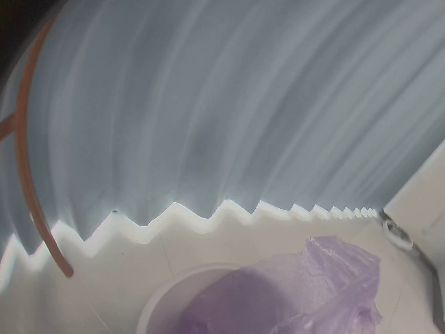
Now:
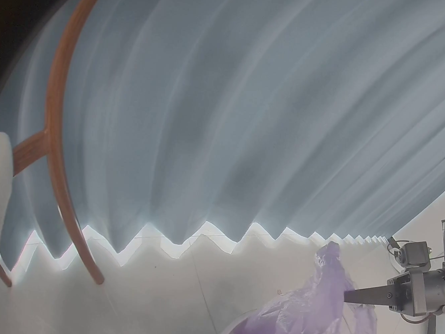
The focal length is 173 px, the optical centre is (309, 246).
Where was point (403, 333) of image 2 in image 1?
[408, 301]
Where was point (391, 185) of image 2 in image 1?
[369, 145]
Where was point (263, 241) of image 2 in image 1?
[238, 218]
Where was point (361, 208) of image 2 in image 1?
[342, 174]
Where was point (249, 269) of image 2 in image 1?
[224, 247]
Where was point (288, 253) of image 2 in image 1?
[268, 229]
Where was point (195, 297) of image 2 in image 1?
[164, 280]
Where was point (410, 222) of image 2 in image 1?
[399, 191]
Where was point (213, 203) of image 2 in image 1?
[177, 181]
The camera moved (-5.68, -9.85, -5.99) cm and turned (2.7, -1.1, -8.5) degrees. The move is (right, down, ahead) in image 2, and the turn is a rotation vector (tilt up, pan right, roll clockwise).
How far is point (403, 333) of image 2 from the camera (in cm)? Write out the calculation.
In image 1: (408, 301)
Lens distortion: too large to triangulate
Estimated depth ≈ 103.3 cm
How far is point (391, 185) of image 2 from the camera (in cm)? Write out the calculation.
In image 1: (369, 145)
Lens distortion: too large to triangulate
Estimated depth ≈ 89.3 cm
